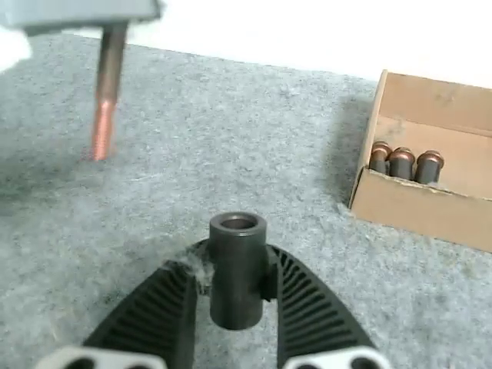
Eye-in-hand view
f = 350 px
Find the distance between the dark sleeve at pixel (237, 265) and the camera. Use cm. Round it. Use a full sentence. From the viewpoint of this photo, the dark sleeve at pixel (237, 265) is 11 cm away.
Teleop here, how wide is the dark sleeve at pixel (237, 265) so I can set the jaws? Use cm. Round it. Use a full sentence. The dark sleeve at pixel (237, 265) is roughly 2 cm across.
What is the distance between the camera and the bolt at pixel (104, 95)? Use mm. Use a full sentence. Measured from the camera, the bolt at pixel (104, 95) is 157 mm away.
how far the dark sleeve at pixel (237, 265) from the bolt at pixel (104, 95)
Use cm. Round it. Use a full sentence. Between the dark sleeve at pixel (237, 265) and the bolt at pixel (104, 95), the distance is 10 cm.
